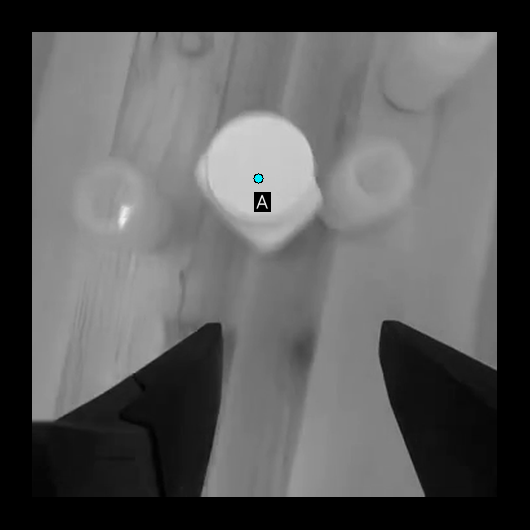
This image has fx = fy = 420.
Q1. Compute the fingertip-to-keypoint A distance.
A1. approx. 67mm

